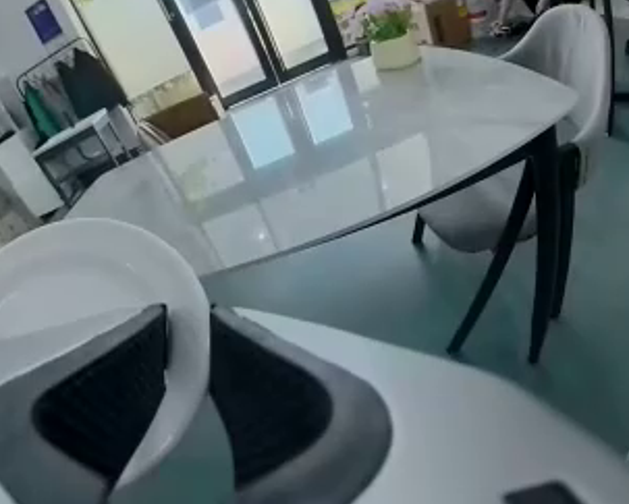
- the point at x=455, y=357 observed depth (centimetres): 97
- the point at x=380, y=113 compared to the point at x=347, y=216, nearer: point at x=347, y=216
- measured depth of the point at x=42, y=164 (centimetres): 185
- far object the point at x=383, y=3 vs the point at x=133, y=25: point at x=133, y=25
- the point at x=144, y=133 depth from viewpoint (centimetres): 258
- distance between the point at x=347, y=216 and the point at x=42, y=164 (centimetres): 270
